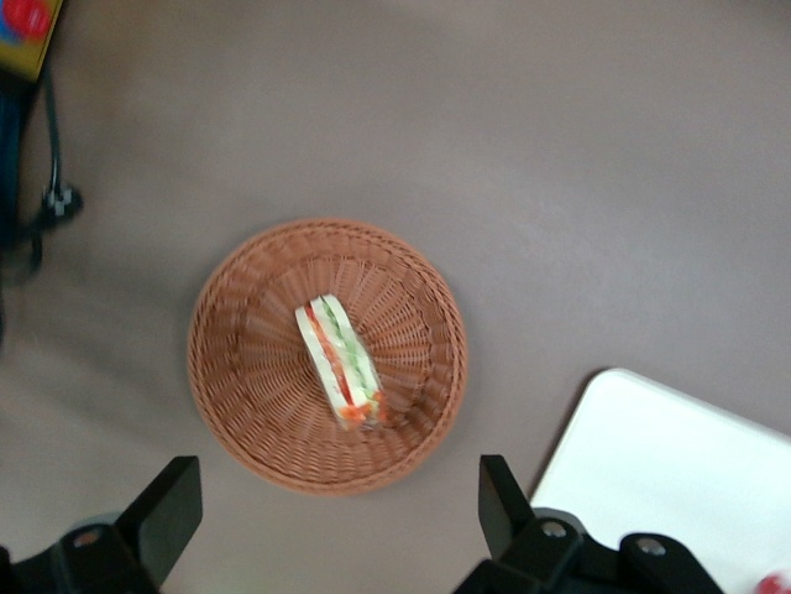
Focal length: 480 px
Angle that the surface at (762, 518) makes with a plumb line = 90 degrees
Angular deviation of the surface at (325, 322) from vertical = 39 degrees
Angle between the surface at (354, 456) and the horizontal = 52 degrees
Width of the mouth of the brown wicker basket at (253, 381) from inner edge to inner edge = 0.273 m
